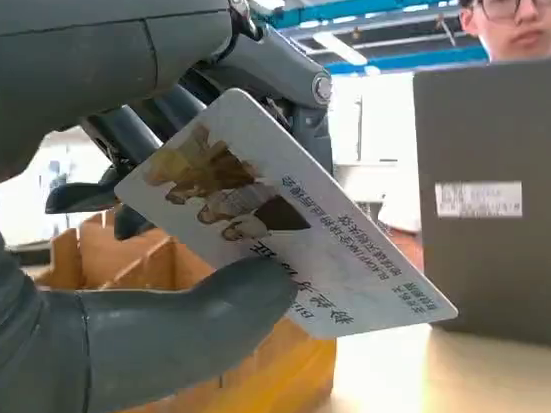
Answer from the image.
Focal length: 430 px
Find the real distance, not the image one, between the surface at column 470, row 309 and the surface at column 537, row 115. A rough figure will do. 7 inches
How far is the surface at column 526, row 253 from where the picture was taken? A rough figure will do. 13 inches
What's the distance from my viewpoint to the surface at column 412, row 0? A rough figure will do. 133 inches
